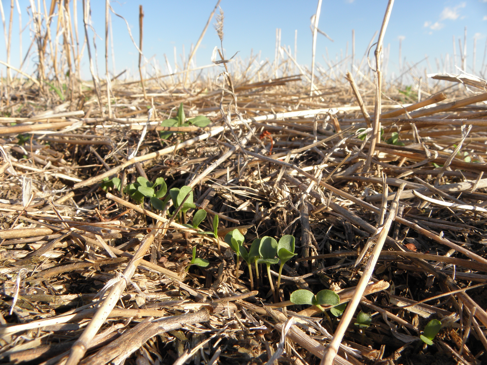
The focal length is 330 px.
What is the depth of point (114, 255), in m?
0.31
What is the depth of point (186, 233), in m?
0.34
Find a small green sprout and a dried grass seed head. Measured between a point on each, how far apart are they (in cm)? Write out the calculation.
Small green sprout: pixel (269, 257), depth: about 28.8 cm
Dried grass seed head: pixel (219, 25), depth: about 35.8 cm
Gap in the image plane: about 24.1 cm
Depth gap = 35.8 - 28.8 = 7.0 cm
Straight-line distance = sqrt(gap in the image plane^2 + depth gap^2) = sqrt(24.1^2 + 7.0^2) = 25.1 cm
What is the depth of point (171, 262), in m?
0.33
